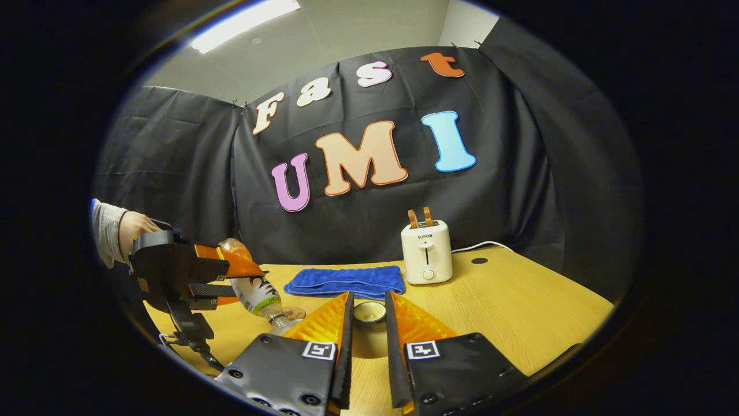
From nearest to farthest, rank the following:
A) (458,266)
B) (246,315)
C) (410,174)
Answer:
(246,315)
(458,266)
(410,174)

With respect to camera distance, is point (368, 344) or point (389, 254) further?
point (389, 254)

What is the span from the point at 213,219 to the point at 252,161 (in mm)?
507

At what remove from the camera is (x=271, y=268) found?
2.602ft

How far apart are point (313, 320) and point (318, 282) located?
0.435 meters

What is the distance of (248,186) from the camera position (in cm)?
99.0

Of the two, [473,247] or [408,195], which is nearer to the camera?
[473,247]

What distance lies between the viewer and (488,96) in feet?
1.940

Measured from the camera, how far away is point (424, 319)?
0.095 metres

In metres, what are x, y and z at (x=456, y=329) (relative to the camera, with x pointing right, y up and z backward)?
(0.142, -0.217, -0.228)

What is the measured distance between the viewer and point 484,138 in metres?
0.620

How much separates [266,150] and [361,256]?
93.8cm

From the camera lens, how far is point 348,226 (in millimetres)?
831

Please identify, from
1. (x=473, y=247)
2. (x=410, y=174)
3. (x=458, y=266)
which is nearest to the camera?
(x=458, y=266)

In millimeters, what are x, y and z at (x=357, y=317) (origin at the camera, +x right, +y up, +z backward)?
(-10, -86, -117)

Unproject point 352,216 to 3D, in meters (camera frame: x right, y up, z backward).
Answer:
(-0.081, -0.018, -0.824)

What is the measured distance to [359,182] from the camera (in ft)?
2.645

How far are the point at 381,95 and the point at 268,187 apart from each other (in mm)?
870

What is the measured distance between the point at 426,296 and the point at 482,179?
1.757 feet

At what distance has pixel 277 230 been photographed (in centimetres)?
92.9

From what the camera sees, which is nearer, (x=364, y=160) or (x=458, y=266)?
(x=458, y=266)

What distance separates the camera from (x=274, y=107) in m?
1.015

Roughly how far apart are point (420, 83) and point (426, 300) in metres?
1.099
